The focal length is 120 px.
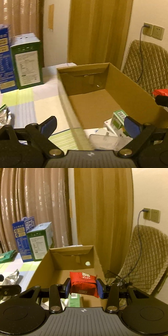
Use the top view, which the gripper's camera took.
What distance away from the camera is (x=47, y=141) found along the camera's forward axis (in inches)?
2.72

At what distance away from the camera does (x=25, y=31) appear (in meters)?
1.147

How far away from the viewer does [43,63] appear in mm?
1465

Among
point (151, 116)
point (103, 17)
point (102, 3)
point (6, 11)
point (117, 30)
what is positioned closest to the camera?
point (151, 116)

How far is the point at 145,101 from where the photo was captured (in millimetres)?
307

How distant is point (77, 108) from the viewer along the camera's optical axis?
0.420 meters

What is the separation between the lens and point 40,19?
1.169m

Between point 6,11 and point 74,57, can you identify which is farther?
point 6,11

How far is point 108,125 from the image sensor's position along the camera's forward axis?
1.071 feet

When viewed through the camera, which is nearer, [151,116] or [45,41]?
[151,116]

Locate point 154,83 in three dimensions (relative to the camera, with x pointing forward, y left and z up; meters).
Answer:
(0.670, -0.449, 0.005)

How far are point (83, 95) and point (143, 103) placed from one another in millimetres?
243

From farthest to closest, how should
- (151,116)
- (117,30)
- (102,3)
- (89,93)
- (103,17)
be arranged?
(117,30), (103,17), (102,3), (89,93), (151,116)

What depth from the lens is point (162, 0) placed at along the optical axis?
1.666 ft

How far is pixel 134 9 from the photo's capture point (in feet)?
2.389

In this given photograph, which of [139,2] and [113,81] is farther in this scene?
[139,2]

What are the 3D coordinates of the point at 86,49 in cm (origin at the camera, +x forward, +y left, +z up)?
(75.6, -1.4, 22.4)

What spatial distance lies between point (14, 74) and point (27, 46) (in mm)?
134

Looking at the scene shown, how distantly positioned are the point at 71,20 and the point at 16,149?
26.91 inches

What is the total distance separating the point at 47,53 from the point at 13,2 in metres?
0.746

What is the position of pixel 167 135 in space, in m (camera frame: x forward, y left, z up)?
(0.067, -0.061, -0.038)

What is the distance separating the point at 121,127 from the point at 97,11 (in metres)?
0.672

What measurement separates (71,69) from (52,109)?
15.6 cm
